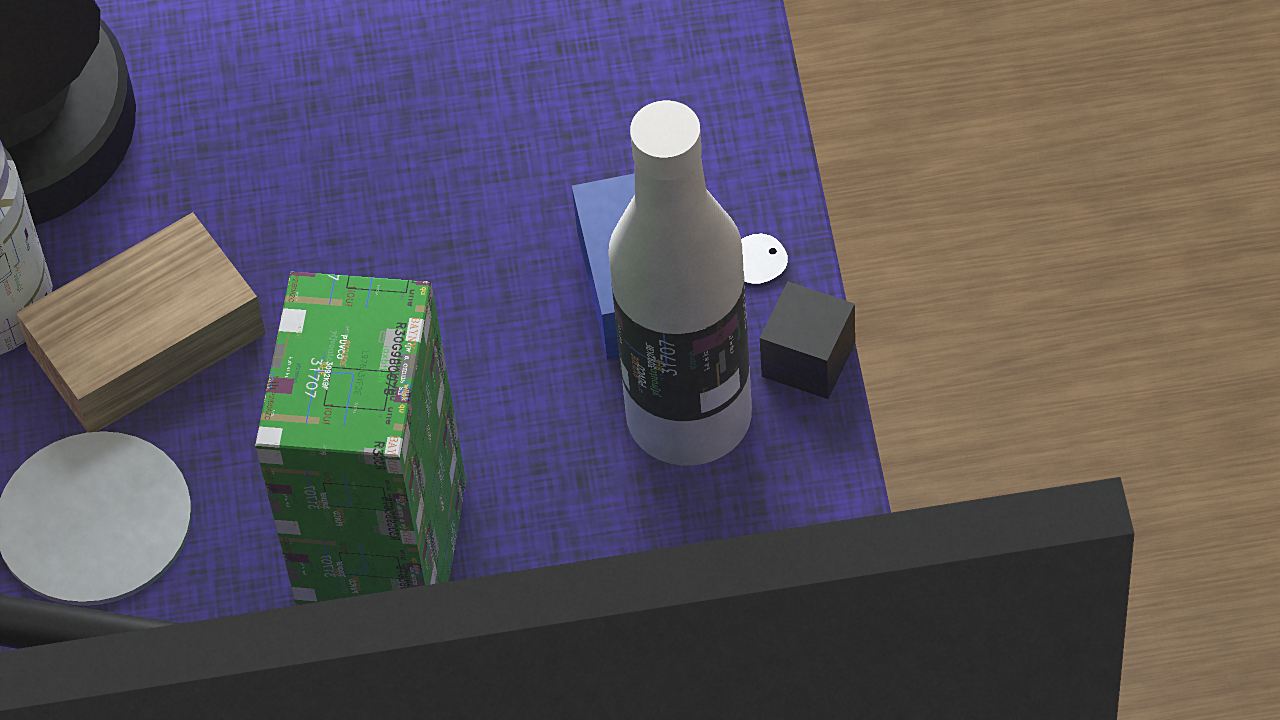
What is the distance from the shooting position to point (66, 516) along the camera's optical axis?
1949 mm

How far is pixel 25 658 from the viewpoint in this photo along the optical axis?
48.67 inches

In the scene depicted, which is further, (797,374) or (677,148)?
(797,374)

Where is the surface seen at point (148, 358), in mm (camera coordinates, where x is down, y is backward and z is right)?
(-1, -1959, -233)

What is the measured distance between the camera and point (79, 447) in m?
1.969

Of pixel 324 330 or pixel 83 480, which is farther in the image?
pixel 83 480

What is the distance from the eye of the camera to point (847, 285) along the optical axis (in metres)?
3.120

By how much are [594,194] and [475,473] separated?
14.8cm

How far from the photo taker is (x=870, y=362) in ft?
10.112

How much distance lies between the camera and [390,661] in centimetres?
123.7

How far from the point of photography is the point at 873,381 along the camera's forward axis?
3073 mm

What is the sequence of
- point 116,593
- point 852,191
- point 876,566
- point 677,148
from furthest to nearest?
point 852,191, point 116,593, point 677,148, point 876,566

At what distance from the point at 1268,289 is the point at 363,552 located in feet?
4.599

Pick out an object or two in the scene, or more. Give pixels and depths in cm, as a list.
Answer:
- coaster (94, 518): 194.7 cm
- bottle (679, 299): 183.1 cm

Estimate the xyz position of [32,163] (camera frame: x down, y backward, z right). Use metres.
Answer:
(-0.096, -2.021, -0.297)

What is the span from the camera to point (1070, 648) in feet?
4.247

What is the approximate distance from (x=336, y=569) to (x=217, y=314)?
178 millimetres

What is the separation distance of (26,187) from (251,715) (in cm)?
80.8
